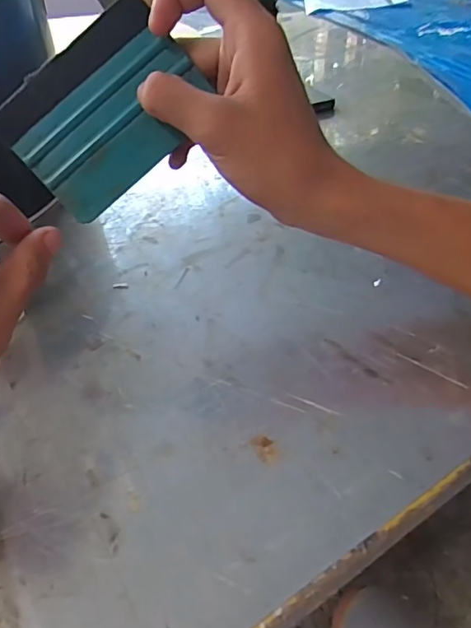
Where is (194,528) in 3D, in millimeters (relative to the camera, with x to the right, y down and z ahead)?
(-16, 85, 202)

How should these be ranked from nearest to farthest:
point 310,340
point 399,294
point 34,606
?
point 34,606 → point 310,340 → point 399,294

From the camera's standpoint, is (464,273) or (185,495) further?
(464,273)

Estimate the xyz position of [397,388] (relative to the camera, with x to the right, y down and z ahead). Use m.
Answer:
(0.081, 0.037, 0.251)

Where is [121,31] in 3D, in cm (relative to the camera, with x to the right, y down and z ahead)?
(-5.6, -14.0, 24.6)

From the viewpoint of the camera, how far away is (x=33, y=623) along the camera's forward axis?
7.08 inches

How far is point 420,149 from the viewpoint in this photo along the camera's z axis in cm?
48.2

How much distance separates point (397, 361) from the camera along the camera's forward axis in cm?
26.4

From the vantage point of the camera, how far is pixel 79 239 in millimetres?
378

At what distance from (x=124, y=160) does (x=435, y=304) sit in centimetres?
19.4

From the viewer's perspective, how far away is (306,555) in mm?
192

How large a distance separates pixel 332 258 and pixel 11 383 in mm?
211

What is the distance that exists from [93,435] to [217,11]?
0.205 metres

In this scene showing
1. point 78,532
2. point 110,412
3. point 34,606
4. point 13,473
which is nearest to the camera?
point 34,606

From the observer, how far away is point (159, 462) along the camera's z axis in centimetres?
22.6

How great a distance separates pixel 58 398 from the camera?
257mm

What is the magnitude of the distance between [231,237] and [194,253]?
3.2cm

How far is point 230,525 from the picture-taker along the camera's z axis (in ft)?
0.662

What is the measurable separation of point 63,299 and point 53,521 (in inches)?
6.04

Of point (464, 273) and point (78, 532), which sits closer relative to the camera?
point (78, 532)

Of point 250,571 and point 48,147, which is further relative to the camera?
point 48,147

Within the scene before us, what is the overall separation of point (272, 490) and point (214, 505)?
0.025m

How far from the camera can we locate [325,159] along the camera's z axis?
23.6cm
